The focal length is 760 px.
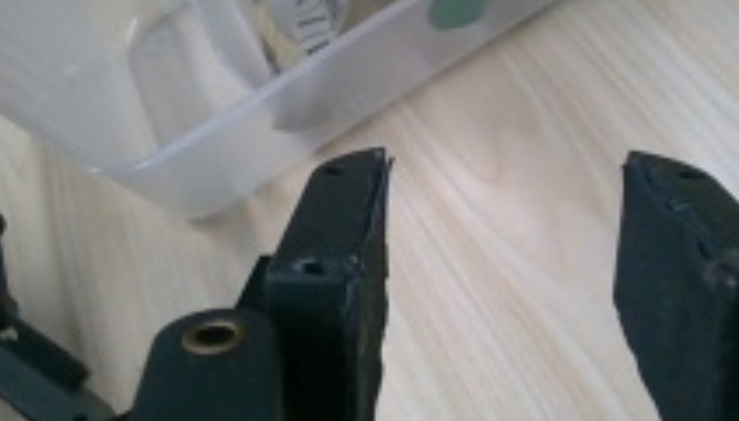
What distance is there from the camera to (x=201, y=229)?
0.293 m

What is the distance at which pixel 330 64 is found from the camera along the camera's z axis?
0.807 ft

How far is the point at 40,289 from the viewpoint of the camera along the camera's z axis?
0.308 metres

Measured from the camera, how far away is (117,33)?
35.3 centimetres

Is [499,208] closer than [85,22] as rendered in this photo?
Yes

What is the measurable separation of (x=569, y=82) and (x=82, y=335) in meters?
0.199

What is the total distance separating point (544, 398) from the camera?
0.218 metres

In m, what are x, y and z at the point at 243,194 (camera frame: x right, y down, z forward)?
(-0.046, -0.006, 0.289)

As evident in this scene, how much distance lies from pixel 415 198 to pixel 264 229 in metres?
0.057

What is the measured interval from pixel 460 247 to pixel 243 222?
8.5cm

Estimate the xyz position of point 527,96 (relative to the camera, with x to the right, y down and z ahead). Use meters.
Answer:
(0.057, -0.041, 0.269)

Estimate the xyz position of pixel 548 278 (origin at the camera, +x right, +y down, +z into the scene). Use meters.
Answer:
(0.056, 0.021, 0.234)

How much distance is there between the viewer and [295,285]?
0.071 metres

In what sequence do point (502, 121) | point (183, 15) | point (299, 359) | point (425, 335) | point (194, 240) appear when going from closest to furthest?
point (299, 359)
point (425, 335)
point (502, 121)
point (194, 240)
point (183, 15)

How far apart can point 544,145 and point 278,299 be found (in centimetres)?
20.0

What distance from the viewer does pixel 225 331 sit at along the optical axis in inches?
2.80

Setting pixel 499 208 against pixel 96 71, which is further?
pixel 96 71

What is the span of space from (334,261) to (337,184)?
1.8 cm

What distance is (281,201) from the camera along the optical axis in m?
0.286

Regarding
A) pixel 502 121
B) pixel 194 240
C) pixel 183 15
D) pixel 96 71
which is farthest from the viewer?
pixel 183 15

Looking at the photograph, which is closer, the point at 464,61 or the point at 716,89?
the point at 716,89

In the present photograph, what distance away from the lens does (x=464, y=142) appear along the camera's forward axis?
0.270m

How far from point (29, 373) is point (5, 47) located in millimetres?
128
